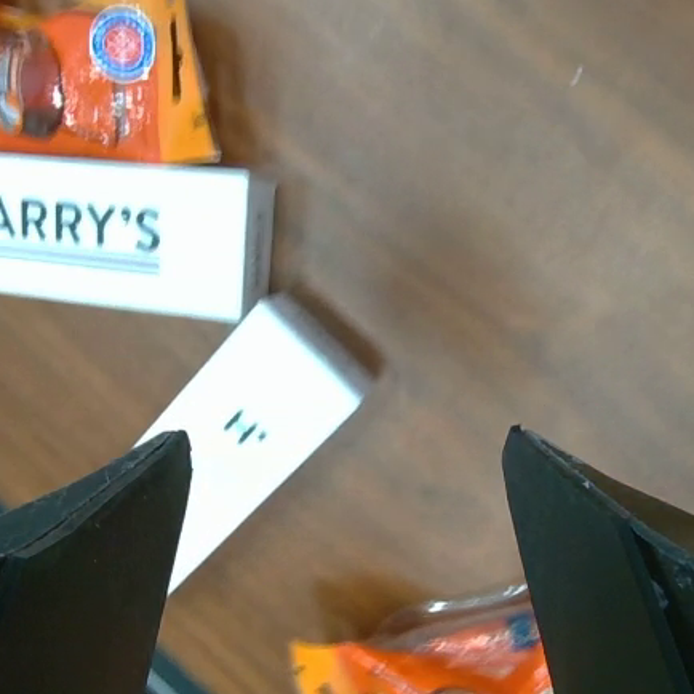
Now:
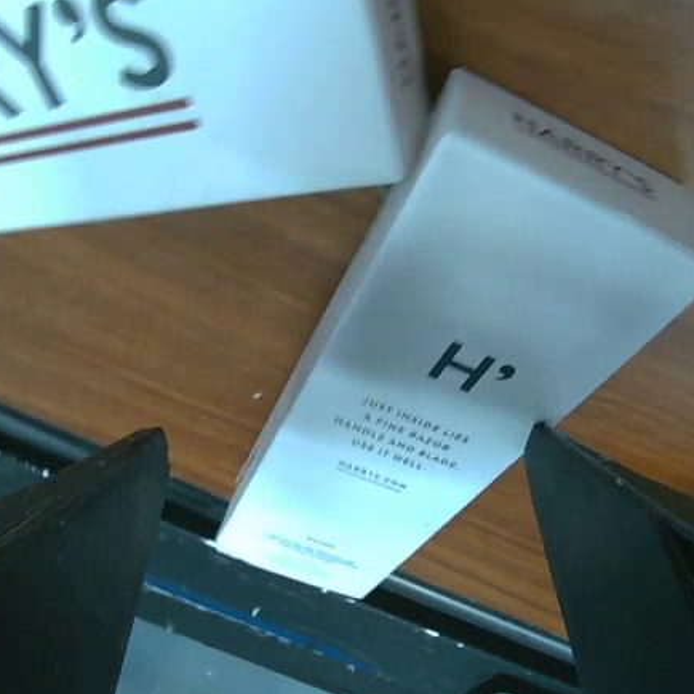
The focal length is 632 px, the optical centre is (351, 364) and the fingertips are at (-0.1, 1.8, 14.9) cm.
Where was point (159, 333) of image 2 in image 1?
[75, 402]
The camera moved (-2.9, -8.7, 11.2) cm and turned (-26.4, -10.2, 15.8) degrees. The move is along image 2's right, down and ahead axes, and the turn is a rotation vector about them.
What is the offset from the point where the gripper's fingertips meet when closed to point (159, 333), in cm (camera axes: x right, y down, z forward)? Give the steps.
In image 1: (75, 402)
Lens distortion: small
With the camera's turn undone = (75, 402) rotated by (26.4, 10.2, -15.8) degrees = (170, 168)
Disparity in y = 168 - 333 = -165 px
Pixels from centre = 168 - 364 = -196 px
Depth = (focal length * move down - pixels from centre * move ahead) / disparity = (632 * (-8.7) - (-196) * 11.2) / (-165) = (-5498.4 - (-2195.2)) / (-165) = -3303.2 / (-165) = 20.0 cm
Right of the camera = (x - centre x) * depth / focal length = (159 - 351) * 20.0 / 632 = -6.1 cm
Down from the camera = (y - centre y) * depth / focal length = (333 - 364) * 20.0 / 632 = -1.0 cm
From the fingertips = (right, down, depth) - fingertips = (-6.1, -1.0, 20.0) - (-0.1, 1.8, 14.9) = (-6.0, -2.8, 5.1) cm
Between the fingers? no
